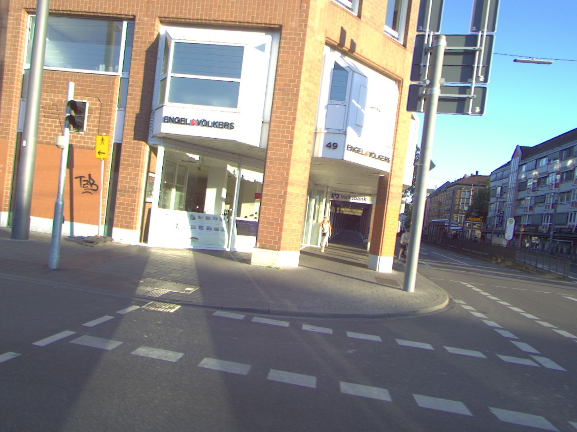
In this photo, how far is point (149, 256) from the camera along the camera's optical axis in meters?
9.04

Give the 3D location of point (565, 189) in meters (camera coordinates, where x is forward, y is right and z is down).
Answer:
(52.36, 39.96, -3.64)

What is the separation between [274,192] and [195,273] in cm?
333

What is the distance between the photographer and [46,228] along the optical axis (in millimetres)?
10703

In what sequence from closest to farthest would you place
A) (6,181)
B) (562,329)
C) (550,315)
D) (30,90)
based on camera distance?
(562,329) → (550,315) → (30,90) → (6,181)

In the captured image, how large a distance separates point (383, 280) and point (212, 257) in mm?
4931

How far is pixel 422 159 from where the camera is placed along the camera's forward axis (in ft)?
29.8

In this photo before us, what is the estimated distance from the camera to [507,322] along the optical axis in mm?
7201

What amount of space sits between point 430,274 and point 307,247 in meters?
5.68

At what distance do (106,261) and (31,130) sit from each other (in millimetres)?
4375

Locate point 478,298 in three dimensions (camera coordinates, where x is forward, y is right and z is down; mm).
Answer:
(9750, 5182, 2181)

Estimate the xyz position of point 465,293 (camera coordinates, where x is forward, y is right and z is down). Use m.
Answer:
(10.64, 5.26, 2.21)

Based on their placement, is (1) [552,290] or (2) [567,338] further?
(1) [552,290]

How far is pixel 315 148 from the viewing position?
10754 millimetres

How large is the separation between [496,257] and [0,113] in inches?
1150

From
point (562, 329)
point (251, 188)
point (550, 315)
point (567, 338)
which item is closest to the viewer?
point (567, 338)

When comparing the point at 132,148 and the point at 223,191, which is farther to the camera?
the point at 223,191

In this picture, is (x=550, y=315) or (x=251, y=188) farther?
(x=251, y=188)

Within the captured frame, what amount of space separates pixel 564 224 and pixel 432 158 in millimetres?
55262

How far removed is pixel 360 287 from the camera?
334 inches

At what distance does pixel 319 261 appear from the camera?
1263 cm

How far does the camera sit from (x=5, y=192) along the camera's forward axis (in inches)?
429

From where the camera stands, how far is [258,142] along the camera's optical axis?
33.0 feet
